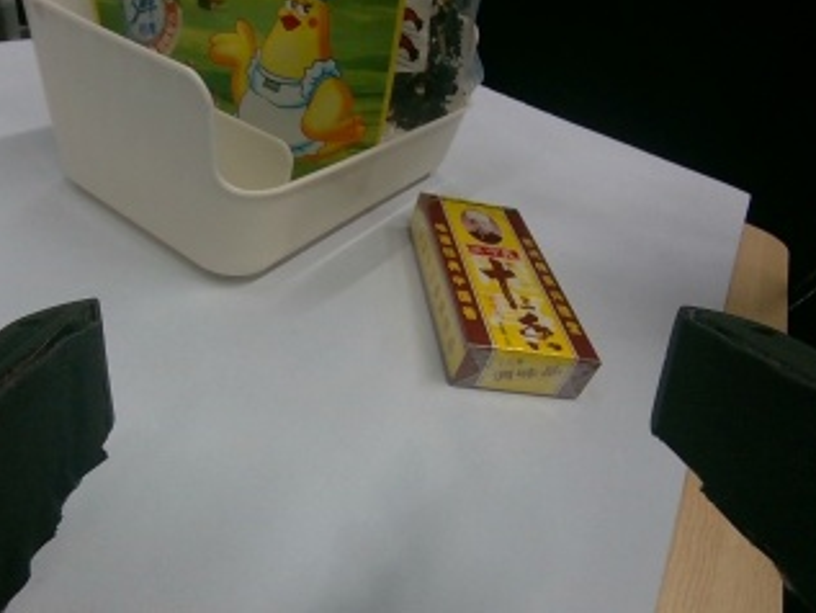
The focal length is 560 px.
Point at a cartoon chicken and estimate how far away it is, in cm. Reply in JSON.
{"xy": [289, 88], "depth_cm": 24.7}
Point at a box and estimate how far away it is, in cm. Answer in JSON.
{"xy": [516, 348], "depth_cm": 21.9}
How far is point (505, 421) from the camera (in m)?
0.221
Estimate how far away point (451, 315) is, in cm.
23.4
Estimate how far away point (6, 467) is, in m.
0.066
